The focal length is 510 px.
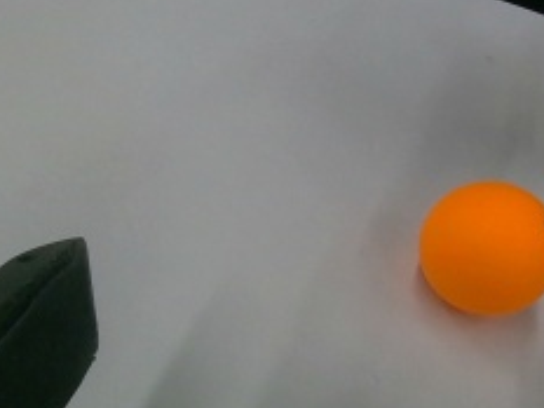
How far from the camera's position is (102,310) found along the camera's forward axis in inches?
5.66

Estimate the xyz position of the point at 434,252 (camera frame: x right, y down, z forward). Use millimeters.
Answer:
(48, 14, 148)

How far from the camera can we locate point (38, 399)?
7.1 centimetres

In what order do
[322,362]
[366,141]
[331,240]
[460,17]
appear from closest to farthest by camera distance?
[322,362] → [331,240] → [366,141] → [460,17]

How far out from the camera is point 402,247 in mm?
178

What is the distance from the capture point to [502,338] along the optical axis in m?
0.158

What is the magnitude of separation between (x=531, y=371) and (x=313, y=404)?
70 mm

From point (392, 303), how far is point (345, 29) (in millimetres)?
179

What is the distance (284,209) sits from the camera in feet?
0.596

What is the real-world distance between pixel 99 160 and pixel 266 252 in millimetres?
70

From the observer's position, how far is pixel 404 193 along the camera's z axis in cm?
19.7

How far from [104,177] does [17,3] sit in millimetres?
130

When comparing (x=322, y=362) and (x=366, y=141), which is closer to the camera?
(x=322, y=362)

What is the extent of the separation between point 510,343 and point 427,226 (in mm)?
47

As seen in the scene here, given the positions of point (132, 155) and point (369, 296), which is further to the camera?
point (132, 155)

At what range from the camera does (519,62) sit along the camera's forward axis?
0.958 ft

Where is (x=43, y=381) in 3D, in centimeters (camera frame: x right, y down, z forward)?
(-3.3, 2.6, 7.2)

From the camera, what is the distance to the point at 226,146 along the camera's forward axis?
20.1 centimetres

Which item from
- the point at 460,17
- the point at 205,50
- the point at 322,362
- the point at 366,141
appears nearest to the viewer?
the point at 322,362

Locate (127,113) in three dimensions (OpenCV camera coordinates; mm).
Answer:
(-57, -36, 205)

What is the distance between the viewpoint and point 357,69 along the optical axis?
0.256 m

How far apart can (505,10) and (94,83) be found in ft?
0.894

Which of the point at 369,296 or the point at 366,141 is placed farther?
the point at 366,141
